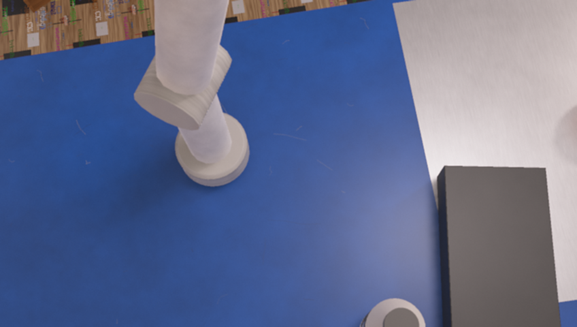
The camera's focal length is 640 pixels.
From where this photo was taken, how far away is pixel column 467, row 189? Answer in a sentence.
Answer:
The camera is 0.675 m from pixel column 467, row 189.
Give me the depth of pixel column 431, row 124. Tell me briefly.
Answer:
Somewhere near 0.744 m.
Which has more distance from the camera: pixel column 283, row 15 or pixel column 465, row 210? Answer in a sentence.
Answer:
I'd go with pixel column 283, row 15.
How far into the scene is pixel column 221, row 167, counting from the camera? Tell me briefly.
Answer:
Around 0.699 m.
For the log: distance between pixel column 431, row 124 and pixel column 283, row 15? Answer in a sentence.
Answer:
That's roughly 0.225 m.
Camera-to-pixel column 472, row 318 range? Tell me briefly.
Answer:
About 0.635 m from the camera.
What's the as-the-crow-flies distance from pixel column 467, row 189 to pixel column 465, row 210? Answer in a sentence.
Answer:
It comes to 0.023 m.
